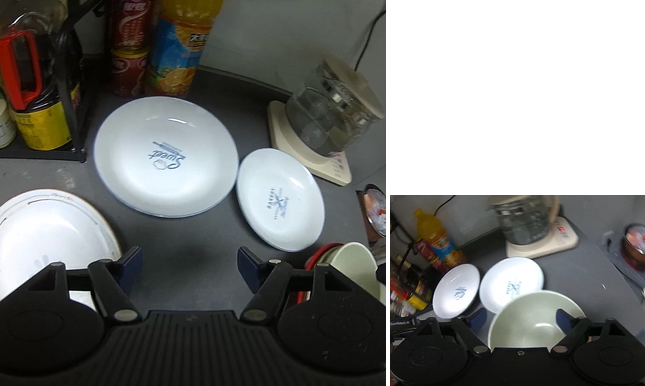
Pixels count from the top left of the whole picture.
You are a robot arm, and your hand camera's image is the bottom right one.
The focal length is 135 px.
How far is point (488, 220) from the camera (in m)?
0.464
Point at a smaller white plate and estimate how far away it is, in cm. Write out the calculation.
Position in the image: (511, 283)
Edges: (479, 297), (538, 265)
Span in the image = √((538 − 479)² + (297 − 265)²) = 67 px
True span ≈ 17.7 cm
Depth = focal length × true span / span in the image = 135 × 17.7 / 67 = 35.7 cm
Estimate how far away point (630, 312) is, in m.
0.232
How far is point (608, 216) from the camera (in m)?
0.568
